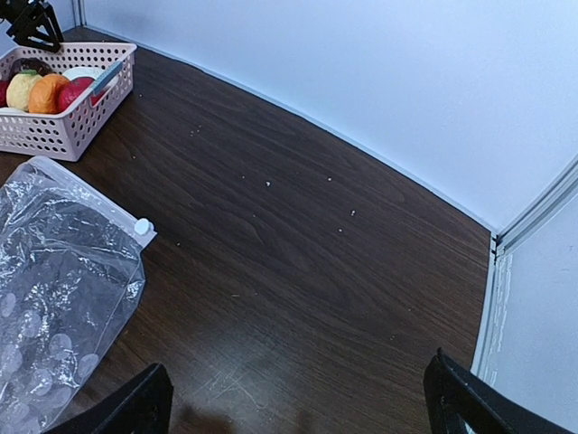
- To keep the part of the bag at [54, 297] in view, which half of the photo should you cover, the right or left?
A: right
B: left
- A
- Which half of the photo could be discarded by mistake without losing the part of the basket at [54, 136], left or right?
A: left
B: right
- B
